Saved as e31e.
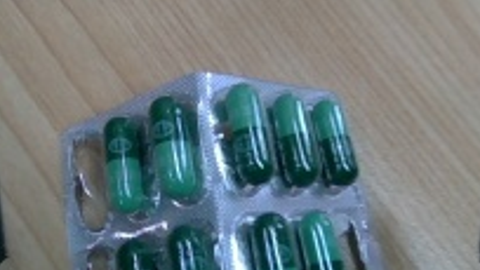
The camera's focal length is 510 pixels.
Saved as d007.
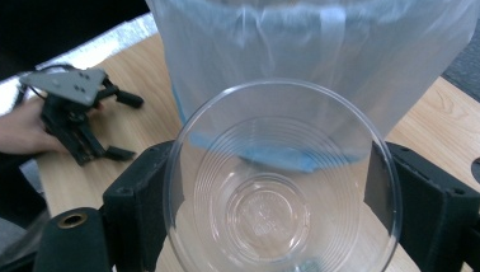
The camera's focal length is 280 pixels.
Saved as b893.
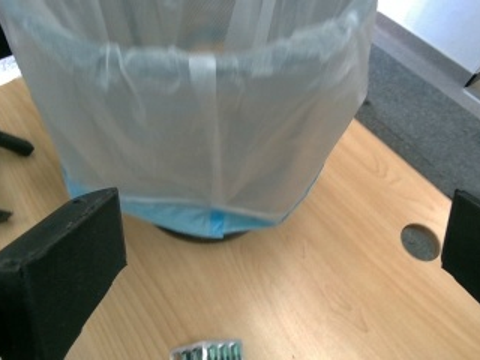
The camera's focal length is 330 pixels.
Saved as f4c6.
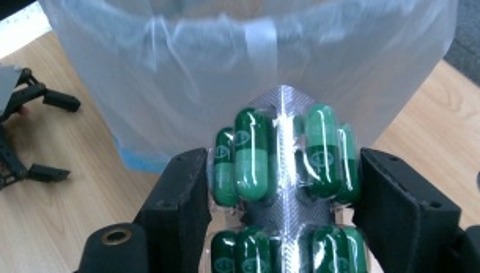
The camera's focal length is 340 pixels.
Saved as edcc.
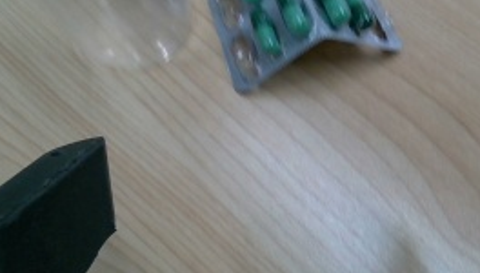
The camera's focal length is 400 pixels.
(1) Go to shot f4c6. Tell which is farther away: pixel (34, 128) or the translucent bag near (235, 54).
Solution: Pixel (34, 128), it's more distant.
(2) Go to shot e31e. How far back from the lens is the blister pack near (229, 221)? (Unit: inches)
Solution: 3.8 in, roughly.
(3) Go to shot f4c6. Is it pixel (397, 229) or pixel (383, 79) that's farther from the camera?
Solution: Pixel (383, 79), by depth.
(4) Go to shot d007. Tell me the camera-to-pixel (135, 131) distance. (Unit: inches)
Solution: 17.6 in or so.
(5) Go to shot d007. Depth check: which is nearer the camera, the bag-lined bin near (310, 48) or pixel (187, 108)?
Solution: It looks like the bag-lined bin near (310, 48) is nearer.
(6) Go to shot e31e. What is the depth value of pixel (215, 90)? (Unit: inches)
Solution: I'd say 4.2 in.
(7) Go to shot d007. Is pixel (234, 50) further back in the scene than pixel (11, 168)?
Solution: no
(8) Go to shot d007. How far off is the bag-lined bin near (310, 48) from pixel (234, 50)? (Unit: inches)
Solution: Roughly 1.6 in in a straight line.
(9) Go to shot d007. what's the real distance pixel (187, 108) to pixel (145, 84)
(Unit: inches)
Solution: About 11.8 in.
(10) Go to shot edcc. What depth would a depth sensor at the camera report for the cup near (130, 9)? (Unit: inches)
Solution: Looks like 7.1 in.
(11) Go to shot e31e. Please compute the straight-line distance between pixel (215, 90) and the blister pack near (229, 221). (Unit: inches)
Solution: The distance is about 1.1 in.
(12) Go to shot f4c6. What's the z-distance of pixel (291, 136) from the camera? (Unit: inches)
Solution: Maybe 3.6 in.
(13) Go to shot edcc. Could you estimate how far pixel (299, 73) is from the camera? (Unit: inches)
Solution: Somewhere near 6.2 in.
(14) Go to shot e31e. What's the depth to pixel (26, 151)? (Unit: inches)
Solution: 4.8 in from the camera.
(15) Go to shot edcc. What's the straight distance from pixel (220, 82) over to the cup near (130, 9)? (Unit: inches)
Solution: I'd say 2.3 in.
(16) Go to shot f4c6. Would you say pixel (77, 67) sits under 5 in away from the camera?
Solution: no
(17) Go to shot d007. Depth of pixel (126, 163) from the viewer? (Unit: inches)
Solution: 16.4 in, roughly.
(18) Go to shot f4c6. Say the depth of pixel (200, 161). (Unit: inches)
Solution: That's 3.6 in.
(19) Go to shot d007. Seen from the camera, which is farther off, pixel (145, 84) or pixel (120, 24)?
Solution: Pixel (120, 24) is farther.
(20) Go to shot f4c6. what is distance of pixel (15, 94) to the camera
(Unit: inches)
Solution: Looks like 15.7 in.
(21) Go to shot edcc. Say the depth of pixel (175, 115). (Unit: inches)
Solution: Looks like 6.1 in.
